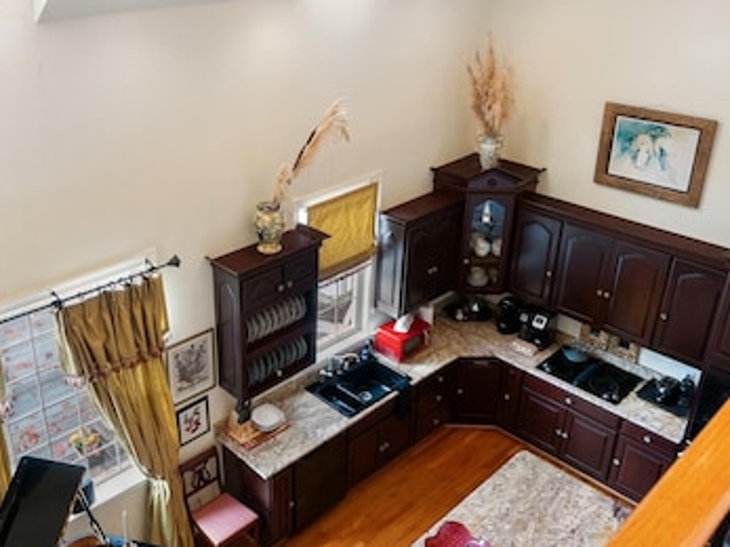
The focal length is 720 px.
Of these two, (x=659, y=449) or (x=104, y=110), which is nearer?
(x=104, y=110)

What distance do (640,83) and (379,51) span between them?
1980 mm

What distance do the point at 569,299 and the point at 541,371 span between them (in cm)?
65

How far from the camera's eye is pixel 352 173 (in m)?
5.64

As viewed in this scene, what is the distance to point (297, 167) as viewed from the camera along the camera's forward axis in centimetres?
504

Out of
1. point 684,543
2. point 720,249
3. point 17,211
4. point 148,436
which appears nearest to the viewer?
point 684,543

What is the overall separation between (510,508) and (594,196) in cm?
264

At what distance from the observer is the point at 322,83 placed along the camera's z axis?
511 cm

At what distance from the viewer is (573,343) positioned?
21.9 ft

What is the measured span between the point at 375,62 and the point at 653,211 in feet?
8.10

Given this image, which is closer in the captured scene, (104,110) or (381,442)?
(104,110)

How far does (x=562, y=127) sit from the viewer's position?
617 centimetres

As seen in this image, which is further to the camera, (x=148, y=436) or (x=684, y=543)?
(x=148, y=436)

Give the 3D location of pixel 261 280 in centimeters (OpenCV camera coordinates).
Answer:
(-71, 5, 487)

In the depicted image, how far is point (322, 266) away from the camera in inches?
226

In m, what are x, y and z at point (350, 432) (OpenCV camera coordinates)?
(-0.14, 1.25, 5.78)

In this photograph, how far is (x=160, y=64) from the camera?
4.07 meters

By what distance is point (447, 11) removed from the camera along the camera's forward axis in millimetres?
5877

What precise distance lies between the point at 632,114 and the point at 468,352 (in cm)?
237

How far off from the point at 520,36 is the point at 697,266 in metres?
2.29

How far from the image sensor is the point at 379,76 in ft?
18.2

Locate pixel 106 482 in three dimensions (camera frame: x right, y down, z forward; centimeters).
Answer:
(-179, 144, 485)

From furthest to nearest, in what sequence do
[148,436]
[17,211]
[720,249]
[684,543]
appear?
[720,249]
[148,436]
[17,211]
[684,543]
